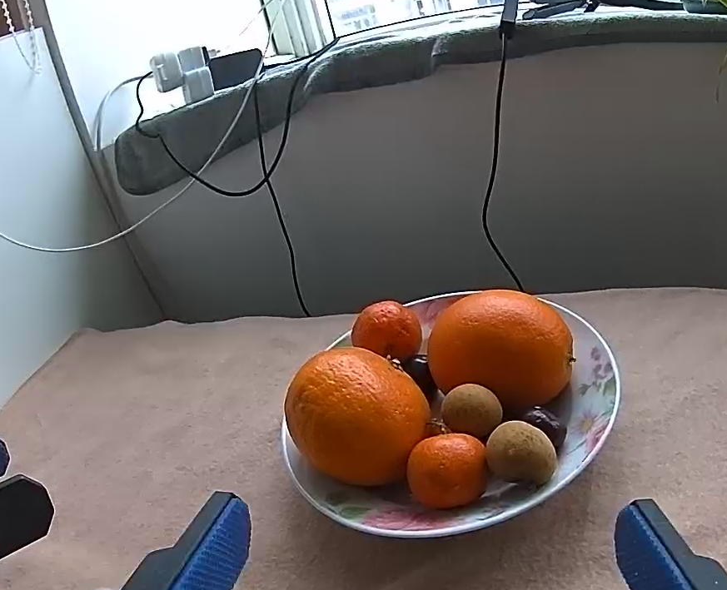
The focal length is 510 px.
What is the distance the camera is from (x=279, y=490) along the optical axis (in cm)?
27.3

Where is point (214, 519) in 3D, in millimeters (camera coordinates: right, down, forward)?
(-32, 45, 96)

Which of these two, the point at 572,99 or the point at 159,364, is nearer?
the point at 572,99

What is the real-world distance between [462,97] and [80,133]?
0.497 m

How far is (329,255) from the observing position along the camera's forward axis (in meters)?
0.557

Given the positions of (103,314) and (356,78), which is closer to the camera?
(356,78)

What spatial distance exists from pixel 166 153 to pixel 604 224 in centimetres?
48.6

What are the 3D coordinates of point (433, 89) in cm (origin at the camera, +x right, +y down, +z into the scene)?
(5.8, -18.9, 43.8)

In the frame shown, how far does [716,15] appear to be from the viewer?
326 mm

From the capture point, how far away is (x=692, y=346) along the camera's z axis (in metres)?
0.267

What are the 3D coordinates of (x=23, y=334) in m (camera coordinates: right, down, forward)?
(-0.401, 0.030, 0.505)

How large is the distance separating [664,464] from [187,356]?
37.8cm

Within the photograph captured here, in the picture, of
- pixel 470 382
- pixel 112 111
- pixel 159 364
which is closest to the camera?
pixel 470 382

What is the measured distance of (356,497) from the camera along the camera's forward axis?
227 mm

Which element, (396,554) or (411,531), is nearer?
(411,531)

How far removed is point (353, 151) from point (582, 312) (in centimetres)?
27.3

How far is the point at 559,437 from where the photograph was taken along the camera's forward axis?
213 millimetres

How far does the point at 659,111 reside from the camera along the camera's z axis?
0.378 metres

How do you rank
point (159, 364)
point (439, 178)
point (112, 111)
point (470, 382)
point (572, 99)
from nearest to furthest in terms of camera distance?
point (470, 382) < point (572, 99) < point (159, 364) < point (439, 178) < point (112, 111)

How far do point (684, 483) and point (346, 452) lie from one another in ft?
0.526

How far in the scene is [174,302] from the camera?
69.6 centimetres

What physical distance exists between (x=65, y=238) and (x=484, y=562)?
23.88 inches

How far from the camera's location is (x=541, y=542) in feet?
0.643
